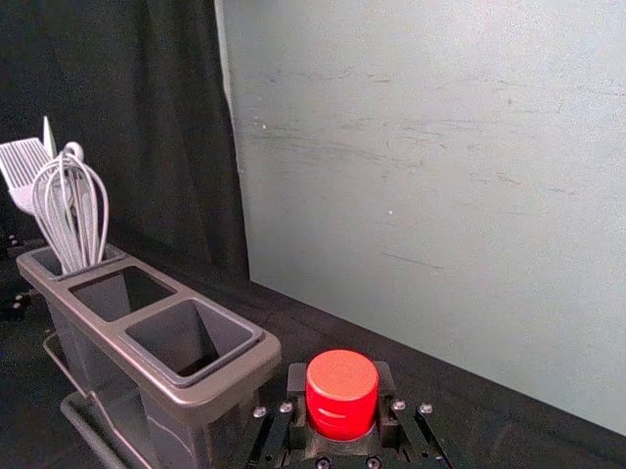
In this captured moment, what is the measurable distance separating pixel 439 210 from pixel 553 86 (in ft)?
0.819

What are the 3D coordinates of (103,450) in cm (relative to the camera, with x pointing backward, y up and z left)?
(-30.2, -17.1, 16.6)

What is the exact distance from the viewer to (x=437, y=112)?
630 millimetres

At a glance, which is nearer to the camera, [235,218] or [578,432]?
[578,432]

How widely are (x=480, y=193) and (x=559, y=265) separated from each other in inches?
6.37

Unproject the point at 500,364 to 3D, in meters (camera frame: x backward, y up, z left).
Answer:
(-0.712, -0.242, -0.350)

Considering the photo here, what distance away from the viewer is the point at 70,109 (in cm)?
74.5

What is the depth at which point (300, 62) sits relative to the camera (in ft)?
2.477

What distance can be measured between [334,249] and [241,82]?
1.419 feet

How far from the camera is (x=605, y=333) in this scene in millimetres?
586

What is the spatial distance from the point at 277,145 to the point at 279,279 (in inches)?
13.95

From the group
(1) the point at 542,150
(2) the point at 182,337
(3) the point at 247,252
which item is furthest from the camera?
(3) the point at 247,252

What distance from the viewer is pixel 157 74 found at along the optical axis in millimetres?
809

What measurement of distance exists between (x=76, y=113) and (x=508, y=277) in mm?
861

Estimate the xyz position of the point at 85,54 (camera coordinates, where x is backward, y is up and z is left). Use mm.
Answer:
(-727, 346, 432)

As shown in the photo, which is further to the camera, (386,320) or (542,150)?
(386,320)

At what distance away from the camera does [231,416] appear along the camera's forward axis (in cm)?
19.1

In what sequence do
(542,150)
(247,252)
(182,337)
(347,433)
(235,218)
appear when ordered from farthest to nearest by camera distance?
(247,252) > (235,218) > (542,150) > (182,337) > (347,433)

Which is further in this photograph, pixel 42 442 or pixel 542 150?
pixel 542 150

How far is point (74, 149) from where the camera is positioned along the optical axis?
29.0 cm

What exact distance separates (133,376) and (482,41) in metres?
0.611

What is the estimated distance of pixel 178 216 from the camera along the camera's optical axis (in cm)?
95.1

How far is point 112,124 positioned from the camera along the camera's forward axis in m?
0.797
